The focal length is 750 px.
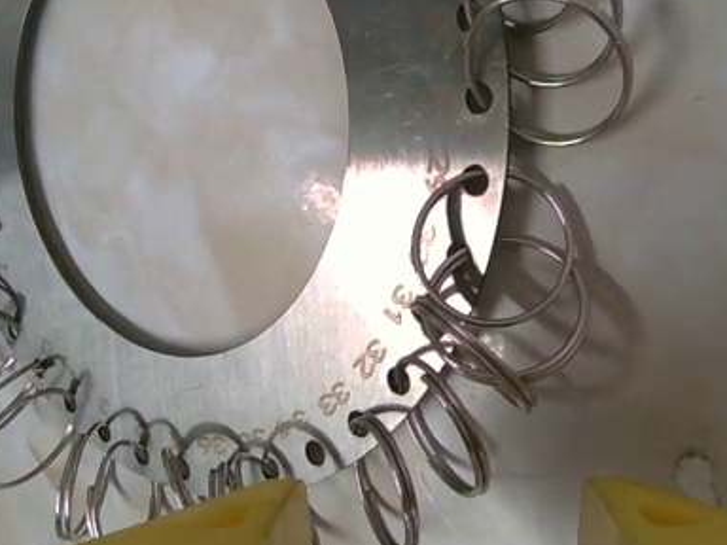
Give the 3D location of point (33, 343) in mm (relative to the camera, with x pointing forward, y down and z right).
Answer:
(171, 15, -71)

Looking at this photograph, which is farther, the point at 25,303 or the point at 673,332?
the point at 25,303

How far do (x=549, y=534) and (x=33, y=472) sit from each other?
0.378 ft

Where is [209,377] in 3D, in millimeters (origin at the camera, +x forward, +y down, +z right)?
(142, 19, -28)

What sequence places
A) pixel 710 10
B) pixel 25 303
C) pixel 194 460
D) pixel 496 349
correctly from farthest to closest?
pixel 25 303 → pixel 194 460 → pixel 496 349 → pixel 710 10

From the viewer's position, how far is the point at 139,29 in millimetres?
143

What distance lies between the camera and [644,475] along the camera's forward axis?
0.101 metres

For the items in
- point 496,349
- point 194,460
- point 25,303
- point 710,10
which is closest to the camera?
point 710,10

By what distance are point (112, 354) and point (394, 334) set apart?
0.226 ft

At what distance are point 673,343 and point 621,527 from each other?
0.103 ft

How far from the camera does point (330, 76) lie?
0.397ft

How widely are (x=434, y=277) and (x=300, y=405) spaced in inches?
1.47

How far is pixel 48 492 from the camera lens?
0.180m

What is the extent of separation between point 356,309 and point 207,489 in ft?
0.175

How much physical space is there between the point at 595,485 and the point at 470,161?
4.6cm

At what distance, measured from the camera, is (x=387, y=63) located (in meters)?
0.111

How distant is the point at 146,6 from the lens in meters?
0.142

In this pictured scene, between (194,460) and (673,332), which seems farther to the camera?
(194,460)

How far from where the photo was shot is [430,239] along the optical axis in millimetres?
109

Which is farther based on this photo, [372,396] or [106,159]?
[106,159]

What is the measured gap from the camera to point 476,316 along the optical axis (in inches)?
4.23

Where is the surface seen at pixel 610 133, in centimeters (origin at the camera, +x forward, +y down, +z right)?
(9.7, -1.9, 3.4)

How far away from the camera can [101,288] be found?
160mm
